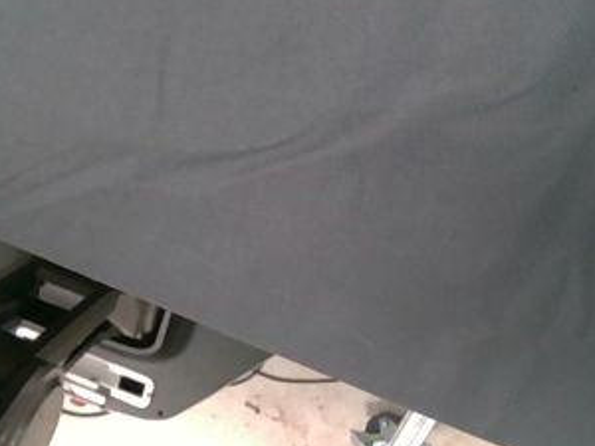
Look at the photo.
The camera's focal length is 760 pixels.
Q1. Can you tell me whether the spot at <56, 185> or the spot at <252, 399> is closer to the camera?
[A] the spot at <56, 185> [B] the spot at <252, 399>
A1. A

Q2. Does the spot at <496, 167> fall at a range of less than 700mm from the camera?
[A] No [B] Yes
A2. B

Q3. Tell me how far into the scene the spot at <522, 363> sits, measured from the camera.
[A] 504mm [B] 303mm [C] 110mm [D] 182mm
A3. B

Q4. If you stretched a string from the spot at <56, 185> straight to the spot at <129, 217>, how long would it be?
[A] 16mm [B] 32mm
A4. B

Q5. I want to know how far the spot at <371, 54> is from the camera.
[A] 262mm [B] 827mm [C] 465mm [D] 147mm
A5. A

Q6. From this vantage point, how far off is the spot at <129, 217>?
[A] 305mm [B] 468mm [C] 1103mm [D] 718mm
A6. A

